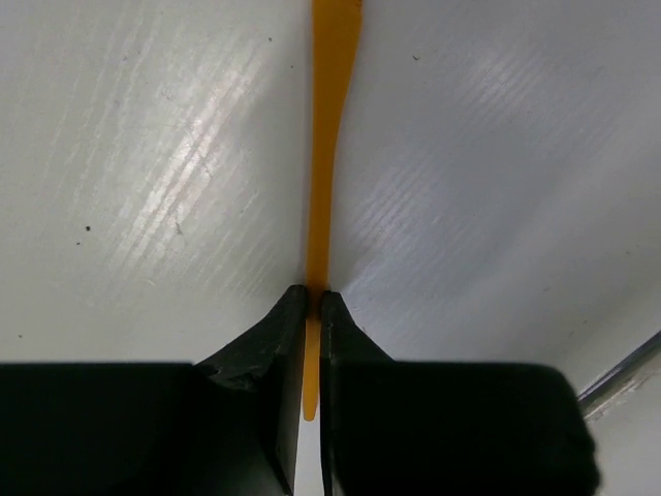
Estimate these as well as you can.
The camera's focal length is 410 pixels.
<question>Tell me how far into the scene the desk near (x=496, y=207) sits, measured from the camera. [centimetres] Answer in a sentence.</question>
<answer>It's roughly 14.1 cm from the lens.</answer>
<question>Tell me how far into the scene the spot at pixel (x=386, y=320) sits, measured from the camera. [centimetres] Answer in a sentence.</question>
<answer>It's roughly 16.1 cm from the lens.</answer>
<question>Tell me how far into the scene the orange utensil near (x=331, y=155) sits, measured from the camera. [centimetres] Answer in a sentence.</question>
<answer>It's roughly 12.8 cm from the lens.</answer>
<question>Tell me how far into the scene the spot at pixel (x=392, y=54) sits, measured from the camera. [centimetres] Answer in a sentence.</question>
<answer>It's roughly 11.6 cm from the lens.</answer>
